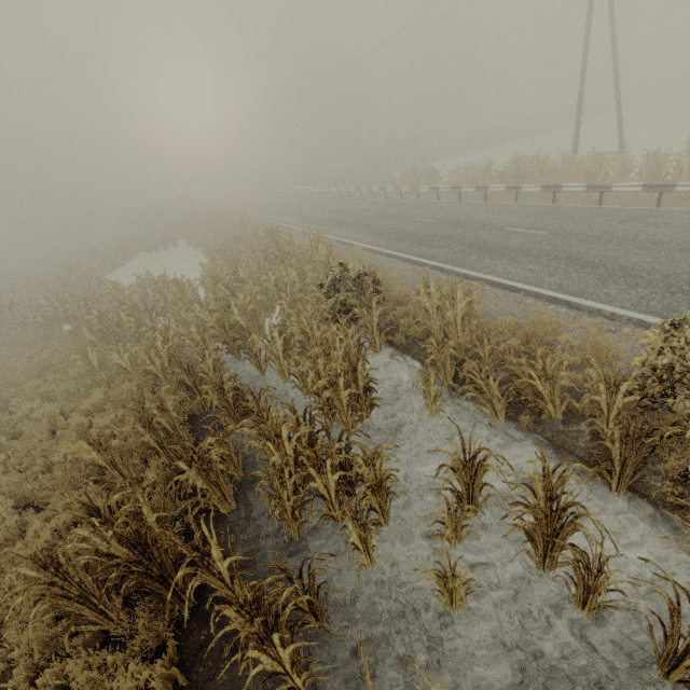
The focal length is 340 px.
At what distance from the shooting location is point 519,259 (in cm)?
1112

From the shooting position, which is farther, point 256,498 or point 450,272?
point 450,272

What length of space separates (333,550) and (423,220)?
646 inches

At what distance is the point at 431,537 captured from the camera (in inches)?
198

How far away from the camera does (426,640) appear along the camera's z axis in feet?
13.3

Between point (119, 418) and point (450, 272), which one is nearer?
point (119, 418)

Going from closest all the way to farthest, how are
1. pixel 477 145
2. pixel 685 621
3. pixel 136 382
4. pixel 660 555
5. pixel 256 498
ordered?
pixel 685 621 → pixel 660 555 → pixel 256 498 → pixel 136 382 → pixel 477 145

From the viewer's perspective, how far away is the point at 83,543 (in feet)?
13.1

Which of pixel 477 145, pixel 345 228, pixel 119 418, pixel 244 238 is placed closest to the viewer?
pixel 119 418

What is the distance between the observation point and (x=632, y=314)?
296 inches

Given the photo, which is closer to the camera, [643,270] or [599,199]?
[643,270]

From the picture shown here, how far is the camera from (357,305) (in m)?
8.63

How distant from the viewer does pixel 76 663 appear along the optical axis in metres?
4.44

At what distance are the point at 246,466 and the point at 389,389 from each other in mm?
3502

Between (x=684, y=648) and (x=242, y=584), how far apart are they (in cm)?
468

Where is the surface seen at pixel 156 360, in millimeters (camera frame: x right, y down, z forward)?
(-5044, 419, 9250)
